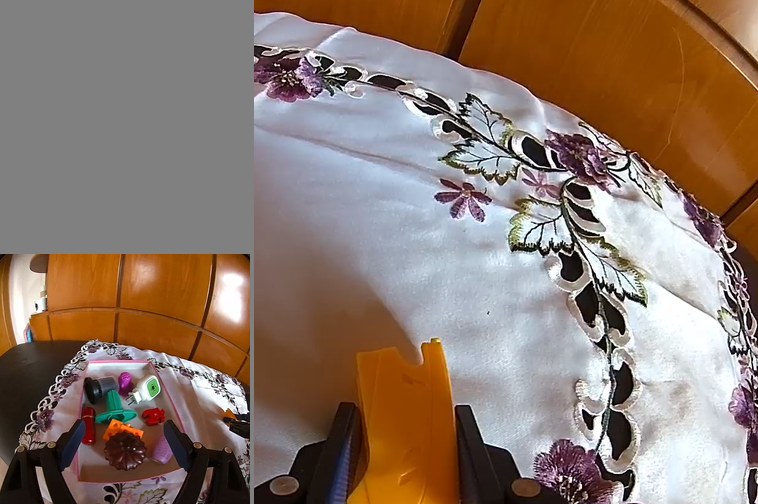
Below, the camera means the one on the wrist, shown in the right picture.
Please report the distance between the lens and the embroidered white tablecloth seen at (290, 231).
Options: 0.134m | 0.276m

0.134m

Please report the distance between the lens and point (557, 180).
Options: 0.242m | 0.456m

0.242m

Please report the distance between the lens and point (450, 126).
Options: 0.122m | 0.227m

0.227m

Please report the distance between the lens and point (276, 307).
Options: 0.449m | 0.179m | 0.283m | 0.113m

0.113m

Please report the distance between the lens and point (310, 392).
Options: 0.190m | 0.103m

0.103m

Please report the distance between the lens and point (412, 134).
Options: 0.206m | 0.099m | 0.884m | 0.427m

0.206m

